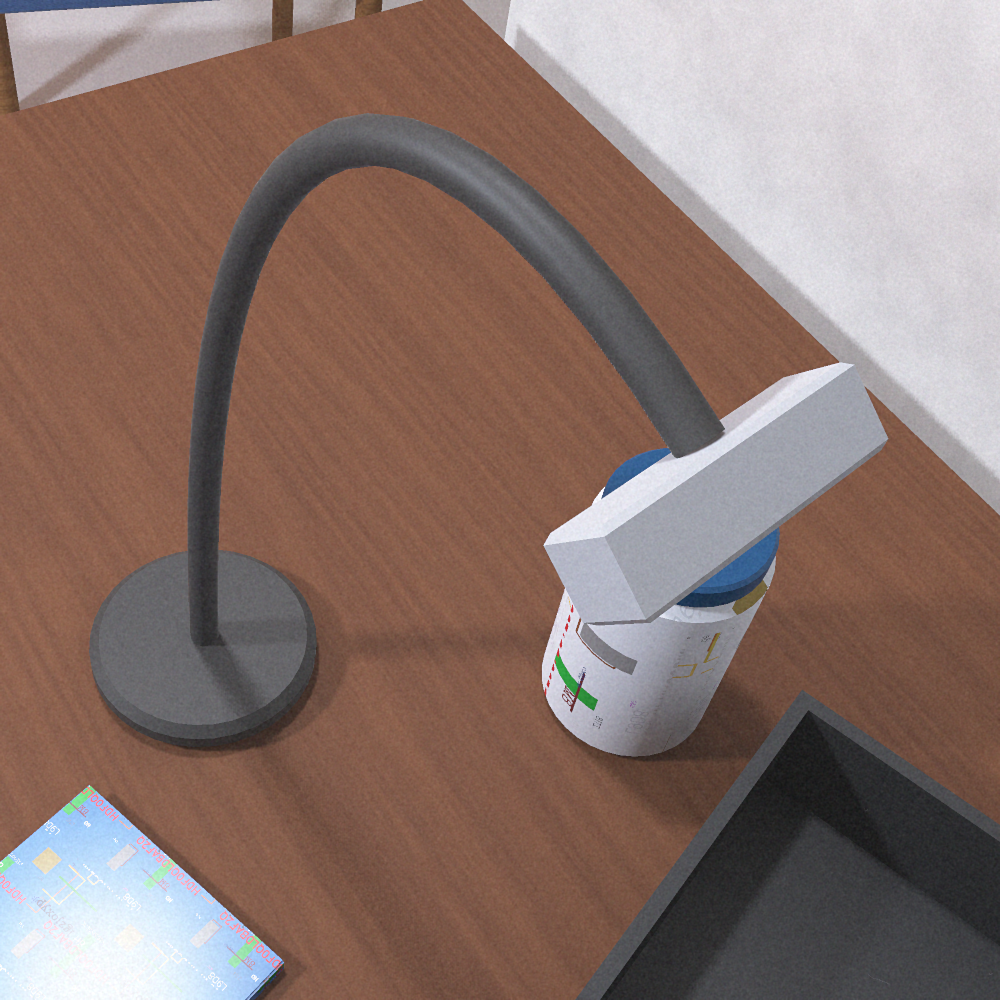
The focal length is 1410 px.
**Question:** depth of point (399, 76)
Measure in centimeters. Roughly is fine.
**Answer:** 105

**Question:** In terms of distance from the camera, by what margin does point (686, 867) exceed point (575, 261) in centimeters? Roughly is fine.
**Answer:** 27

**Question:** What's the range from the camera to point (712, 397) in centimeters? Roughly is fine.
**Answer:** 89

